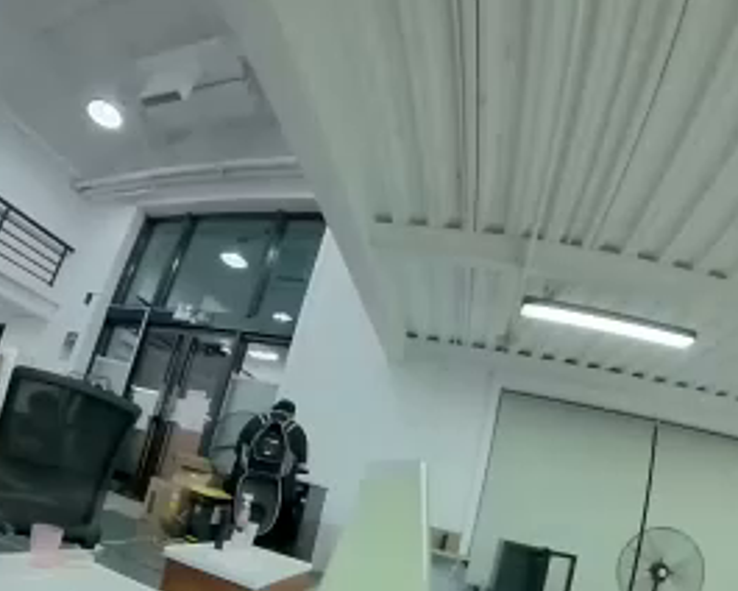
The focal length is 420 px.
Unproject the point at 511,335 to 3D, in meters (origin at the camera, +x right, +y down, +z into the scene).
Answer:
(1.110, 0.281, 3.251)

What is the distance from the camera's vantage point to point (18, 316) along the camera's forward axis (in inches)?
230.01

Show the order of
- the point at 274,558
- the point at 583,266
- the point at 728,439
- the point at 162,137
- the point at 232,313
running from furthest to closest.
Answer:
the point at 162,137 → the point at 232,313 → the point at 728,439 → the point at 583,266 → the point at 274,558

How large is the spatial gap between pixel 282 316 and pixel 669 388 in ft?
15.383

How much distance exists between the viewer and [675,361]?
136.42 inches

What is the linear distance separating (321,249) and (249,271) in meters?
1.259

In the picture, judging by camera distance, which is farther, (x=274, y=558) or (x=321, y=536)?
(x=321, y=536)

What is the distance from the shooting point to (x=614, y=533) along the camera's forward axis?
3.439 metres

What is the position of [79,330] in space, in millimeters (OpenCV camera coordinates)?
(-4385, 287, 5754)

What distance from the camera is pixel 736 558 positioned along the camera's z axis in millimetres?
3043

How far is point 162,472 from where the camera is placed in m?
4.705

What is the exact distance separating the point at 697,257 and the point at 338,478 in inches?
141.63

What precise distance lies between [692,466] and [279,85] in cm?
495.1

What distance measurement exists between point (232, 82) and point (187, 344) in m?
3.462

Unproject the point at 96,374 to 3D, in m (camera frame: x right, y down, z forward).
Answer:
(-4.106, 0.972, 5.639)

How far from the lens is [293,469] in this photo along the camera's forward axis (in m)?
3.017

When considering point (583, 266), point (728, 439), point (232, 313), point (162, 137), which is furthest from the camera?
point (162, 137)

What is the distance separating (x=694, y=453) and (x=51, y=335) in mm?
8880

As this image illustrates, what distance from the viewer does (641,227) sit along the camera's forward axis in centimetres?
228.2

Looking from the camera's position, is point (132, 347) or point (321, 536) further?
point (132, 347)

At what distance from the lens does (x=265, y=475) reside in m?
2.829

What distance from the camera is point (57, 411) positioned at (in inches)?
48.76

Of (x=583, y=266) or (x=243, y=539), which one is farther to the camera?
(x=583, y=266)
